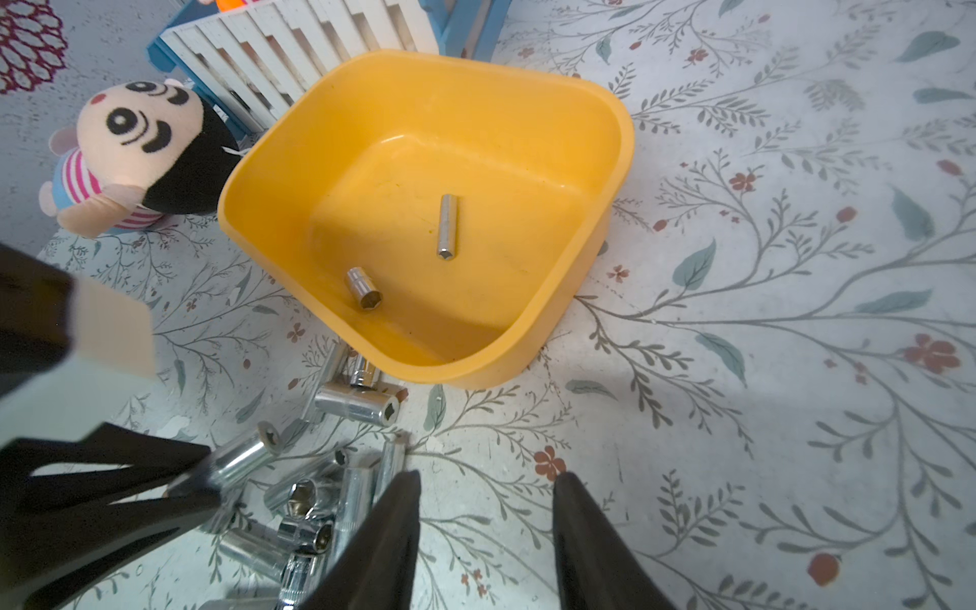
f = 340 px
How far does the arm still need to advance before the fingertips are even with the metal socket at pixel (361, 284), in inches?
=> approximately 5.7 in
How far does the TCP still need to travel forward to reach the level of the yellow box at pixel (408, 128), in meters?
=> approximately 0.258 m
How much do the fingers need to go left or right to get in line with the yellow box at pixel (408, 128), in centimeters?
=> 6.6 cm left
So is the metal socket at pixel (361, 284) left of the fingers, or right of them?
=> left
